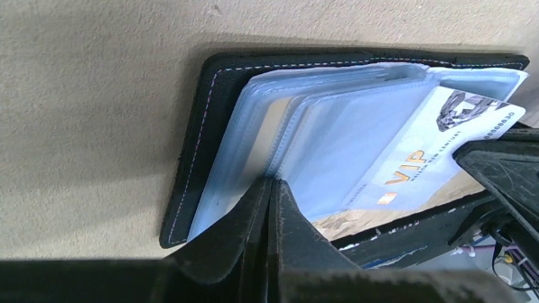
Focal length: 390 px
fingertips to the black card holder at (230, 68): 0.058 m
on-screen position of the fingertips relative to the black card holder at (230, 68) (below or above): below
